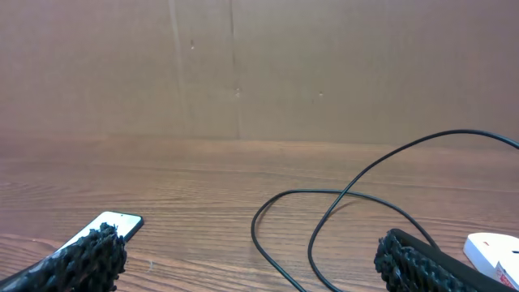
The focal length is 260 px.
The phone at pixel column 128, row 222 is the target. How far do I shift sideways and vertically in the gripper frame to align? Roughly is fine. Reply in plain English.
Go 19 cm left and 19 cm down.
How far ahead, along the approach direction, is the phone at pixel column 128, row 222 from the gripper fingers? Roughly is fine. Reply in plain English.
That'd be 22 cm.
